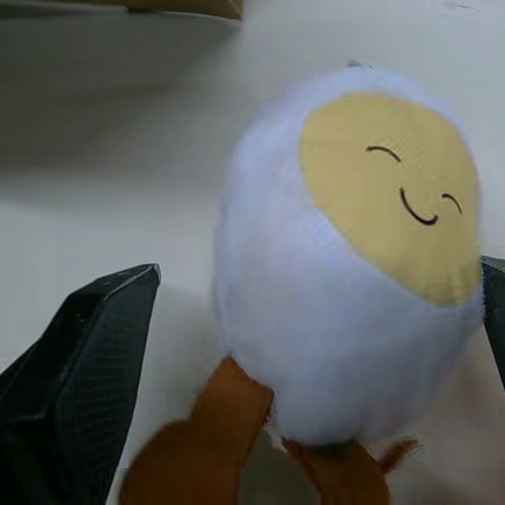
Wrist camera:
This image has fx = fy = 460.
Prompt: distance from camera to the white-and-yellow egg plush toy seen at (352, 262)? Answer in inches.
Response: 3.0 inches.

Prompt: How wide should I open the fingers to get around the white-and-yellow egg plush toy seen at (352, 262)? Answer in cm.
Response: 5.5 centimeters.

